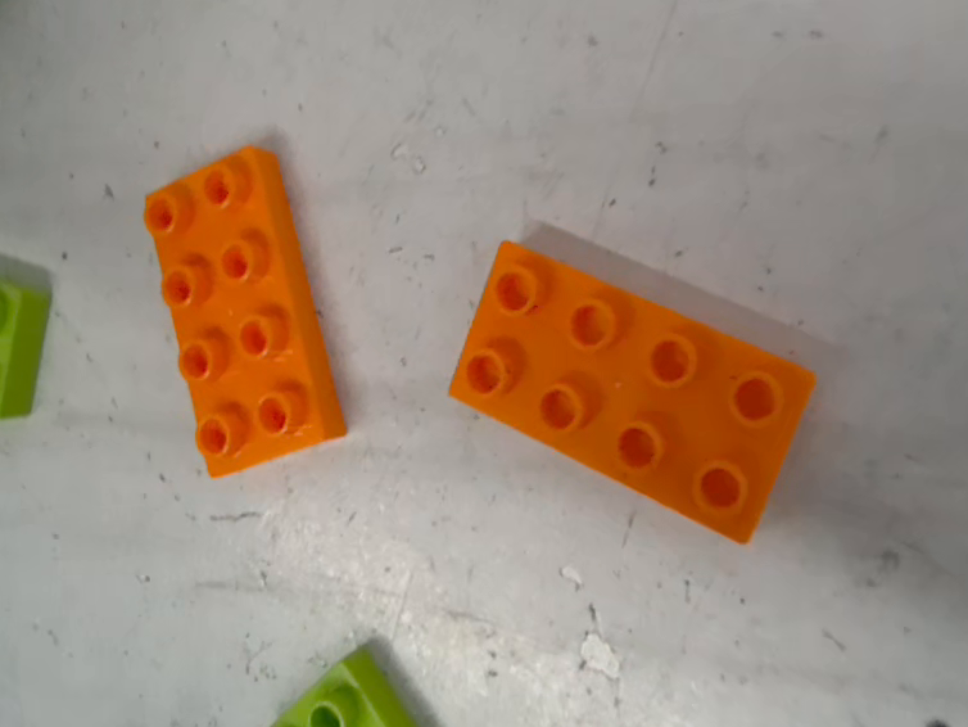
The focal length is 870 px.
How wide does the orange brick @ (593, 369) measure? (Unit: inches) Best guess: 1.2 inches.
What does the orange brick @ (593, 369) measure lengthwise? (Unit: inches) Roughly 2.5 inches at its longest.
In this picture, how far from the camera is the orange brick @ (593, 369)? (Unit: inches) I'd estimate 6.5 inches.
